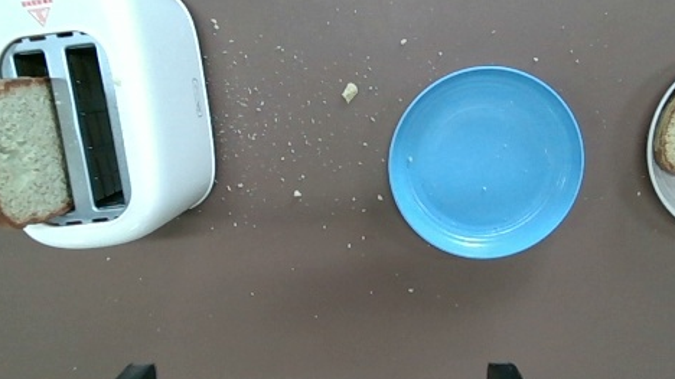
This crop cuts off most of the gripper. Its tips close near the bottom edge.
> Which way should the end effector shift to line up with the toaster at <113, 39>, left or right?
left
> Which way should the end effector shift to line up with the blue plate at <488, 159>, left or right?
right
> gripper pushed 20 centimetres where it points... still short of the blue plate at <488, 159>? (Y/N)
Y
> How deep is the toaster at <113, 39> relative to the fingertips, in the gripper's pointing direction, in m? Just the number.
0.268
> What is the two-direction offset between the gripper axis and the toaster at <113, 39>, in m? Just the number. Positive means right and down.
-0.176, -0.134
